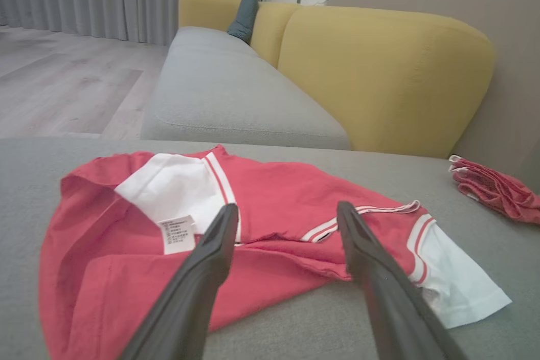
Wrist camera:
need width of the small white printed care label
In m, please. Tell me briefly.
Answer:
Close to 0.03 m.
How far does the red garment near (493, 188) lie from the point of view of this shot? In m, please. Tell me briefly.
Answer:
Estimated at 0.41 m.
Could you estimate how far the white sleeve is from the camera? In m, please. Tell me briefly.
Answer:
The depth is 0.25 m.
